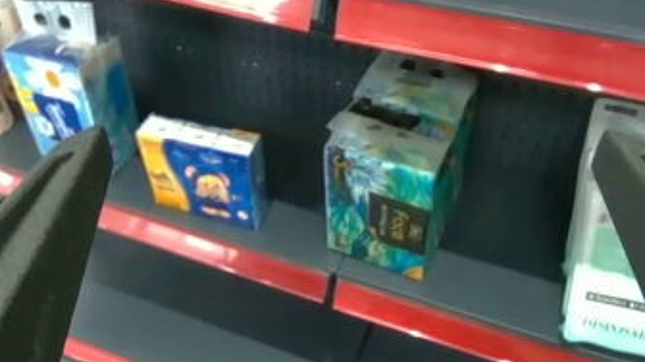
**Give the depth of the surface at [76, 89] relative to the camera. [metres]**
Roughly 0.812 m.

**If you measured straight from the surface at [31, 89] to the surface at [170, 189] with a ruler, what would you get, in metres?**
About 0.235 m, straight-line.

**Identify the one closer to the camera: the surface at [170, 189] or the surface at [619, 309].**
The surface at [619, 309] is closer.

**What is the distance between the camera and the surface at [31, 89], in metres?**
0.843 m, roughly.

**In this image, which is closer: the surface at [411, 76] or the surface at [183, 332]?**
It looks like the surface at [411, 76] is nearer.

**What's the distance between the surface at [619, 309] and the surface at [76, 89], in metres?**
Just about 0.718 m.

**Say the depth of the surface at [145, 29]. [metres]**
It's about 1.011 m away.

